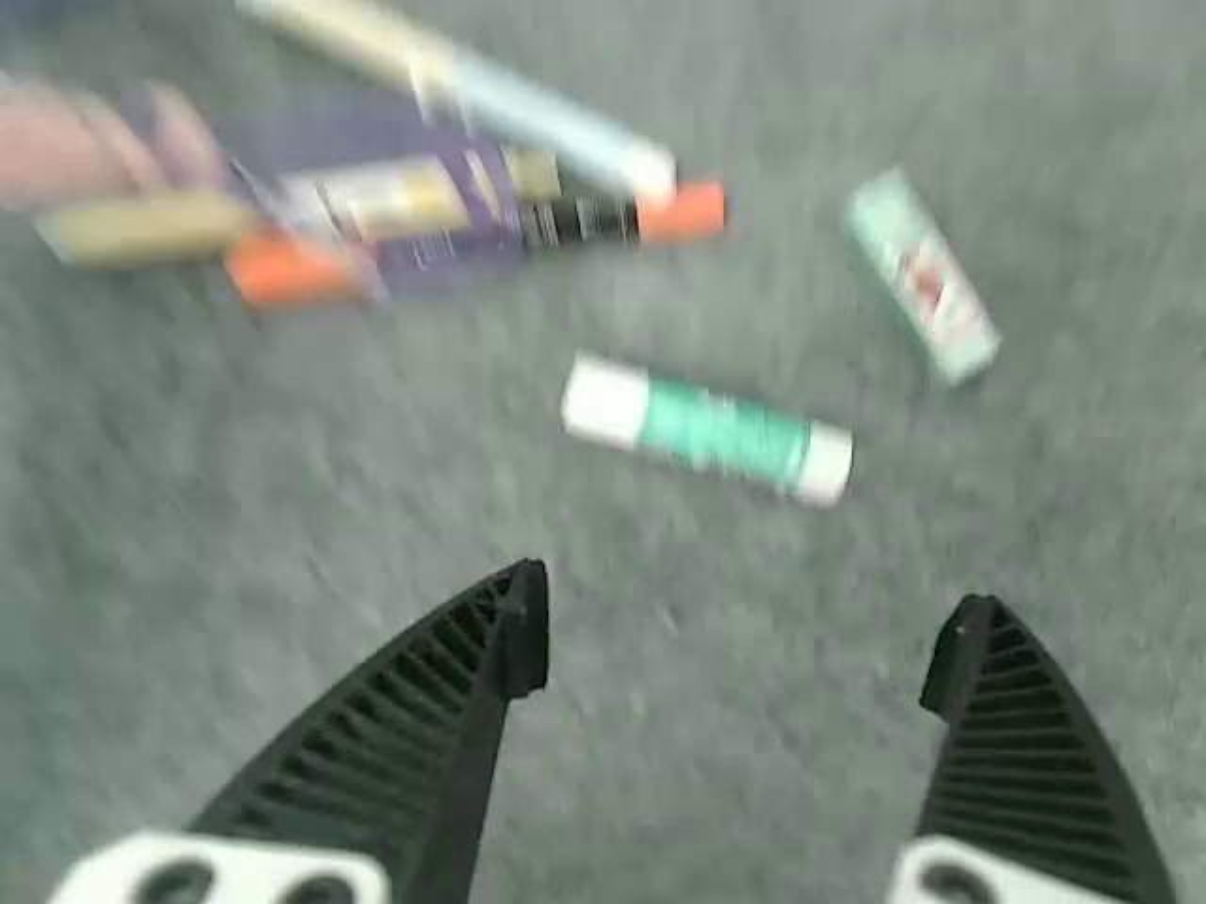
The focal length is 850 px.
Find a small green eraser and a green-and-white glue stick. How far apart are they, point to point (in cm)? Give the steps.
Small green eraser: at (924, 277), depth ≈ 23.9 cm
Green-and-white glue stick: at (707, 430), depth ≈ 23.5 cm
Difference in the image plane ≈ 7.5 cm
Depth difference = 23.9 - 23.5 = 0.4 cm
Distance = sqrt(difference in the image plane^2 + depth difference^2) = sqrt(7.5^2 + 0.4^2) = 7.5 cm
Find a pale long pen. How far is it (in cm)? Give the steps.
Location: (473, 85)
Opposite edges: (447, 111), (476, 52)
Size in pixels = sqrt((476 - 447)^2 + (111 - 52)^2) = 66 px
Actual size ≈ 2.0 cm
Depth = focal length * actual size / size in pixels = 850 * 2.0 / 66 = 25.8 cm
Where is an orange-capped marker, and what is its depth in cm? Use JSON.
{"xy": [585, 223], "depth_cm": 24.6}
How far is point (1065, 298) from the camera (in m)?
0.255
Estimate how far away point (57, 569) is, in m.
0.243
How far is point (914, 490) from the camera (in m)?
0.253
